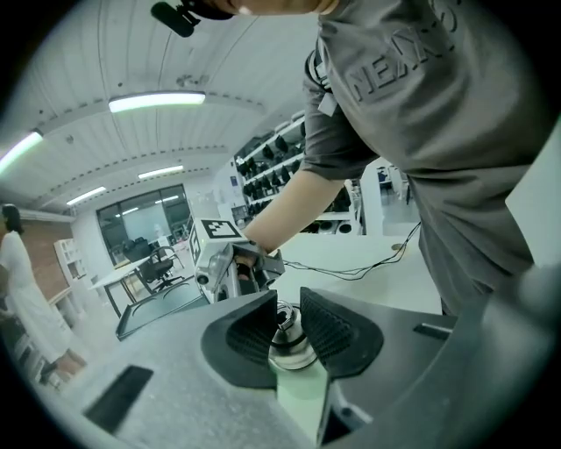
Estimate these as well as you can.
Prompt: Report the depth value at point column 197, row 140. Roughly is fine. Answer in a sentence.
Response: The camera's distance to point column 197, row 140 comes out to 2.6 m.

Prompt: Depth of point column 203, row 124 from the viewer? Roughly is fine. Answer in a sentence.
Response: In this image, the depth of point column 203, row 124 is roughly 2.1 m.

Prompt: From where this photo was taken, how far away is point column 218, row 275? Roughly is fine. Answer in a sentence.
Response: Point column 218, row 275 lies at roughly 0.2 m from the camera.

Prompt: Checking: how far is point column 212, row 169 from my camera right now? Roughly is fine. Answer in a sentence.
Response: The range from the camera to point column 212, row 169 is 4.6 m.

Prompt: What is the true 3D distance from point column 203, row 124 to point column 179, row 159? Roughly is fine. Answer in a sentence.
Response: Measured point to point, point column 203, row 124 and point column 179, row 159 are 1.6 m apart.

